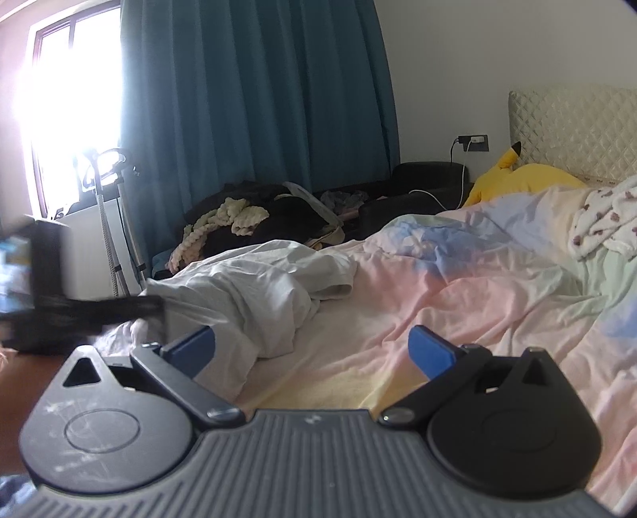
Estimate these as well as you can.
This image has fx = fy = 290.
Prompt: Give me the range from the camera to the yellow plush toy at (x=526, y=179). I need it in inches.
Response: 25.1

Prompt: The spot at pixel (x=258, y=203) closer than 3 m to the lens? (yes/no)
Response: Yes.

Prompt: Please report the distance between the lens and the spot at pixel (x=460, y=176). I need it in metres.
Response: 1.317

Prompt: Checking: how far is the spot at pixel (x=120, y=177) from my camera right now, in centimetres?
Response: 105.0

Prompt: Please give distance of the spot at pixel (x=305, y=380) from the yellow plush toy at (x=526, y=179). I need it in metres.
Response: 0.766

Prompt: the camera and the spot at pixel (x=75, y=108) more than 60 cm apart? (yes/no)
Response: Yes.

